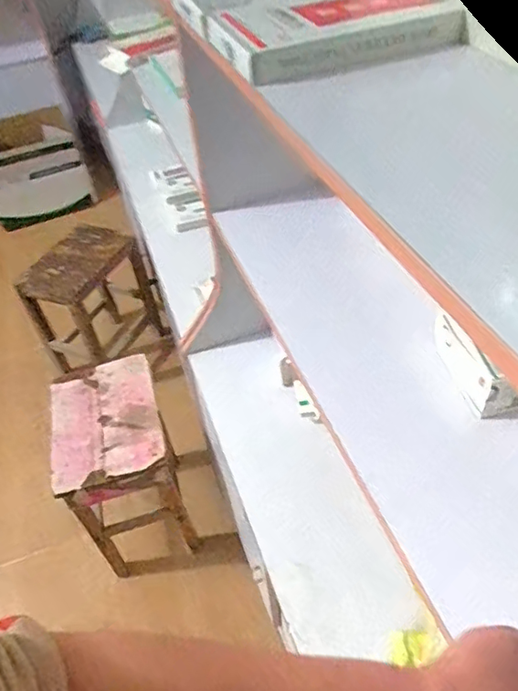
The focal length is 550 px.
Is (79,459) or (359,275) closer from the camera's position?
(359,275)

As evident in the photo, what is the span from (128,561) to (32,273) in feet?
2.625

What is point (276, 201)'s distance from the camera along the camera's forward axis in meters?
0.901

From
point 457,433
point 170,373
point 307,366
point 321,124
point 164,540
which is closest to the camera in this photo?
point 321,124

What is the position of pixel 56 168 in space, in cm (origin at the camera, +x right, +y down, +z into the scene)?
(-82.6, -72.2, 221.4)

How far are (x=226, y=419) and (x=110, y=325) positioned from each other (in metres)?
0.902

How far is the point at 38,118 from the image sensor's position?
80.32 inches

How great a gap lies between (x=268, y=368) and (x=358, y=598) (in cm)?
45.0

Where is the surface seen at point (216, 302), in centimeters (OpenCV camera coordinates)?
(-7.8, -8.0, 101.9)

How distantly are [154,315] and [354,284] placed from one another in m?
0.984

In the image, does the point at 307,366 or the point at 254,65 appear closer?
the point at 254,65

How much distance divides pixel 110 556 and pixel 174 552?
15.1 centimetres

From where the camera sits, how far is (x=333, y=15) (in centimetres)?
52.3

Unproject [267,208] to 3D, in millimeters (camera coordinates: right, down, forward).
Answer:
(14, -230, 911)

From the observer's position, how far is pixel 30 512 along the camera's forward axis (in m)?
1.906

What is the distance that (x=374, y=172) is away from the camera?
592 millimetres

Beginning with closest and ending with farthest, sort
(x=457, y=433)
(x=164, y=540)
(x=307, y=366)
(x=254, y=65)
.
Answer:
(x=254, y=65) < (x=457, y=433) < (x=307, y=366) < (x=164, y=540)

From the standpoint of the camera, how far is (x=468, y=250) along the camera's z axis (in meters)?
0.647

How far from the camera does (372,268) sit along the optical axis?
956mm

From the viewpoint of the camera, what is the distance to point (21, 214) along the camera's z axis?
2339 mm

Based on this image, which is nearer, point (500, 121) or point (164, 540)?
point (500, 121)

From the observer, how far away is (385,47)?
504 mm

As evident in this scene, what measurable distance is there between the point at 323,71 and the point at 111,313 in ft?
4.748
